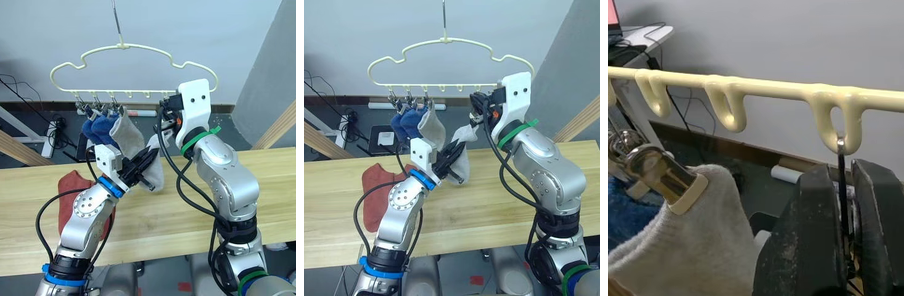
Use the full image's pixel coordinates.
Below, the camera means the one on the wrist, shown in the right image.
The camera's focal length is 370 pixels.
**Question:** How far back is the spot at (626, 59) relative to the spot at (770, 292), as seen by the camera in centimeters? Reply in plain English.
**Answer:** 92 cm, approximately.

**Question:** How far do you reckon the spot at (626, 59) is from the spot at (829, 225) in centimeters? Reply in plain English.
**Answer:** Best guess: 101 cm.

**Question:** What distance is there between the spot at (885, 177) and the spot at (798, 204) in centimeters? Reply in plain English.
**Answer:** Straight line: 2 cm.

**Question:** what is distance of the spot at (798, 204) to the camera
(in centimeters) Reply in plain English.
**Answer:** I'd say 8 cm.

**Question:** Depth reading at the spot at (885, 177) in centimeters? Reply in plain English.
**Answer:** Close to 8 cm.

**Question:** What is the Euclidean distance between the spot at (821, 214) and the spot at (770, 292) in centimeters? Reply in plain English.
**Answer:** They're about 2 cm apart.

